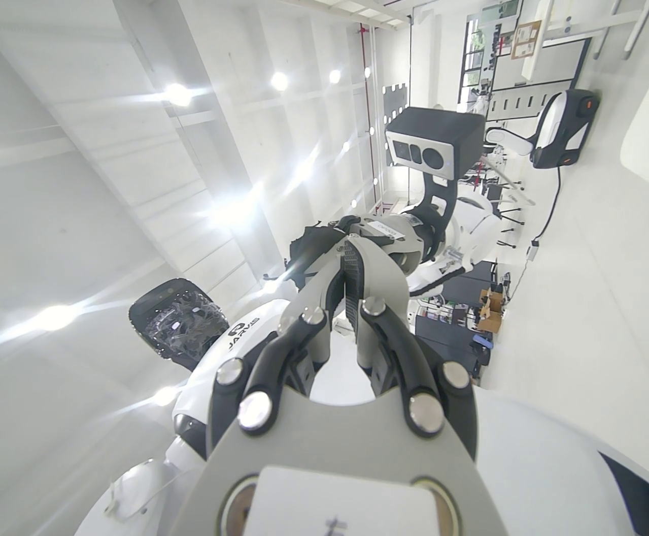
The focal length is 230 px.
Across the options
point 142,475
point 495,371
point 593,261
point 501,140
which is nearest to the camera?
point 142,475

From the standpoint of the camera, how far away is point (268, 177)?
509.8 cm

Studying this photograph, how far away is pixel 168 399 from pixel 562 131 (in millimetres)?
6402

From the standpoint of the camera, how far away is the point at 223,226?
4719mm

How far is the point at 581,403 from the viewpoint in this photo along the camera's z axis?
4.729ft

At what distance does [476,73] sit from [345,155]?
12.512 ft

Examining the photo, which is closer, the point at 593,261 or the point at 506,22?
the point at 593,261

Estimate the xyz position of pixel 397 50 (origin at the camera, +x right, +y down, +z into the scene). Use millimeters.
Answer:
(2131, -6378, 5975)

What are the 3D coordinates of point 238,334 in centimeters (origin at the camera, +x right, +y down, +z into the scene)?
(-15.8, 12.0, 44.8)

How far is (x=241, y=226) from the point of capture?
16.627ft

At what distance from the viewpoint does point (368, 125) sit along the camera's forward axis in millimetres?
7217

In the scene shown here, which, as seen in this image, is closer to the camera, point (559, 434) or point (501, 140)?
point (559, 434)

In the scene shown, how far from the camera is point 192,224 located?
14.080 ft

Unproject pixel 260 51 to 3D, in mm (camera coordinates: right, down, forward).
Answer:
(-1265, -4348, 4326)

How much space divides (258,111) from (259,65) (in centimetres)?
84.9

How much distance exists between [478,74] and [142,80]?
693.8 centimetres

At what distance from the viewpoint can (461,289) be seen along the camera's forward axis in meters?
4.301

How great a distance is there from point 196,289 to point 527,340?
3.367m

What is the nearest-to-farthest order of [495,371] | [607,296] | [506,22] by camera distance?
[607,296] → [495,371] → [506,22]

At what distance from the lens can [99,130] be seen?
10.638 feet

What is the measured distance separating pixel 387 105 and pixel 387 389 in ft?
28.804

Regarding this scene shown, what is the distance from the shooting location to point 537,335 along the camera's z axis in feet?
7.438

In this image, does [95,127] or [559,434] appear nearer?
[559,434]
